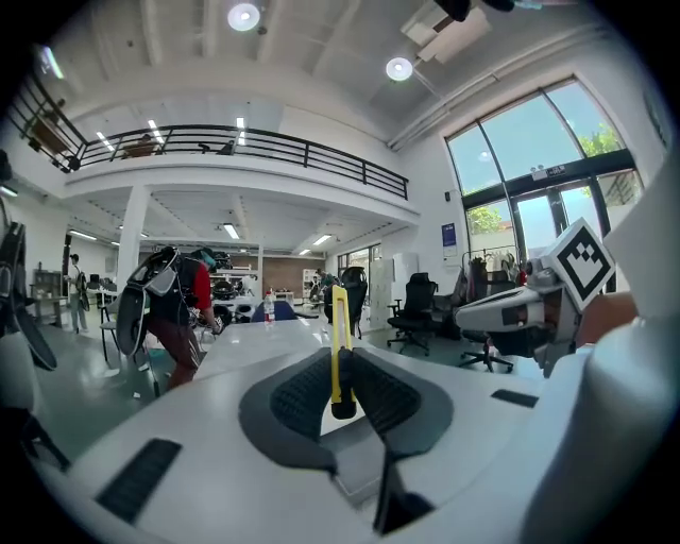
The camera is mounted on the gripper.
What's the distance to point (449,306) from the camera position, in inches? 104.1
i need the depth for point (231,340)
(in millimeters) 674
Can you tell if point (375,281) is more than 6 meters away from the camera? no
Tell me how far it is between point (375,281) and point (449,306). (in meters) 1.995
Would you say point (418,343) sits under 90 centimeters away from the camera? no
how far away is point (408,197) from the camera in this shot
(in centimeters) 374.4
